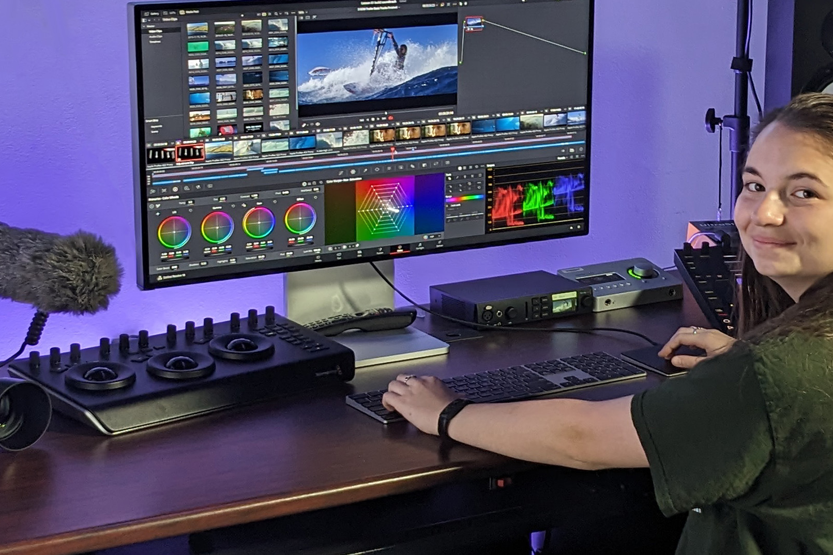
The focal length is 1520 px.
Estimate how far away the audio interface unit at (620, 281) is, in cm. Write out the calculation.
Endpoints: (557, 271), (682, 294)
Real size ≈ 21.0 cm
Apparent size = √((682 - 557)² + (294 - 271)²) = 127 px
Depth = focal length · real size / apparent size = 1520 · 21.0 / 127 = 251.3 cm
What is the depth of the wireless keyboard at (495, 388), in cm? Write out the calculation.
Endpoints: (357, 410), (630, 363)
Real size ≈ 36.8 cm
Apparent size = √((630 - 357)² + (410 - 363)²) = 277 px
Depth = focal length · real size / apparent size = 1520 · 36.8 / 277 = 201.9 cm
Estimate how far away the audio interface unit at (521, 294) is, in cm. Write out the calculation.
Endpoints: (431, 309), (590, 287)
Real size ≈ 25.1 cm
Apparent size = √((590 - 431)² + (309 - 287)²) = 161 px
Depth = focal length · real size / apparent size = 1520 · 25.1 / 161 = 237.0 cm
